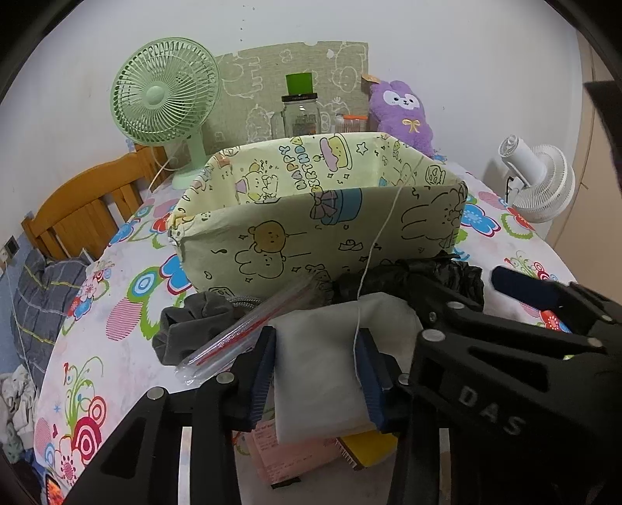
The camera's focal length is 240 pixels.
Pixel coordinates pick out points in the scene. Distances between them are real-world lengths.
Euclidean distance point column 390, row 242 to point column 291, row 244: 6.3 centimeters
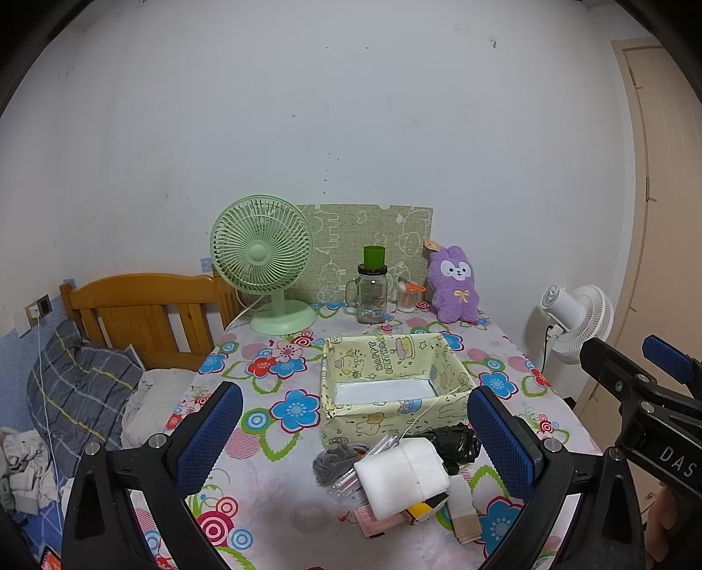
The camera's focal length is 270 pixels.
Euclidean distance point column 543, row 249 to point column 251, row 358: 96.2 centimeters
